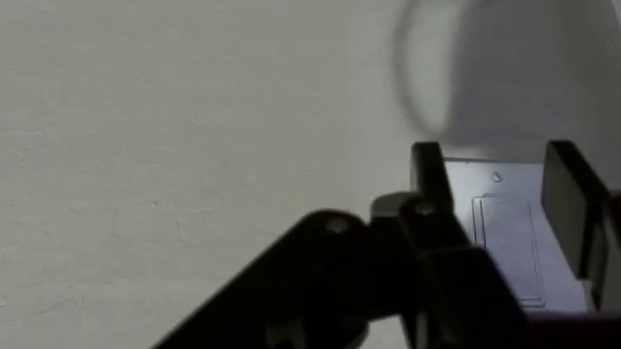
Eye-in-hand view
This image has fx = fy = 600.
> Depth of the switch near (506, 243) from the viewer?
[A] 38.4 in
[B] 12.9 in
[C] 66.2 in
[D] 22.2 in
[B]
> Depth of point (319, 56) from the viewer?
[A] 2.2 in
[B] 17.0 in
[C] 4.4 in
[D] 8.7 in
[B]
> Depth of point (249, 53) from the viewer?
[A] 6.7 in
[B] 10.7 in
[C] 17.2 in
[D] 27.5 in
[C]
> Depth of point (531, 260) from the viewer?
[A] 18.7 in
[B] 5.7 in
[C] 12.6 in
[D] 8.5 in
[C]
